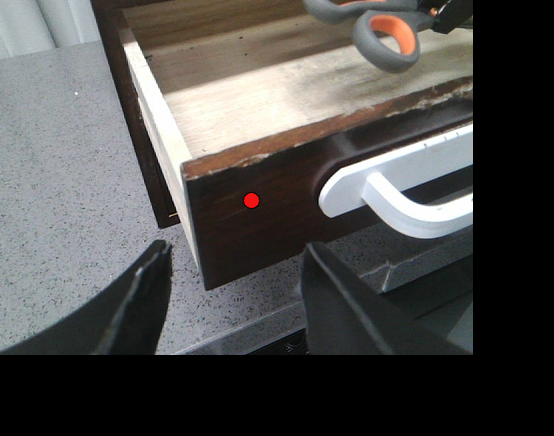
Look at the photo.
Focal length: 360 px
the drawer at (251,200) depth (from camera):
14.1 cm
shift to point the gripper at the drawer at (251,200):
0.6 cm to the right; 0.9 cm up
